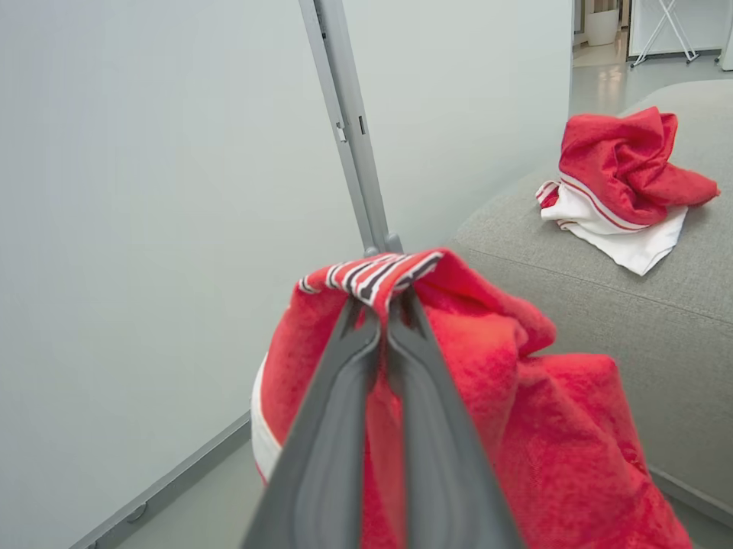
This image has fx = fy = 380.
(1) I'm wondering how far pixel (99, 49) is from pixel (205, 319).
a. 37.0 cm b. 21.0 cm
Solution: a
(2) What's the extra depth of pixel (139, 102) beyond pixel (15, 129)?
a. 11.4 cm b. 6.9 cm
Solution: b
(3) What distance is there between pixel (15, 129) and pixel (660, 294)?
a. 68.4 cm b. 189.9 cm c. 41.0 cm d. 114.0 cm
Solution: a
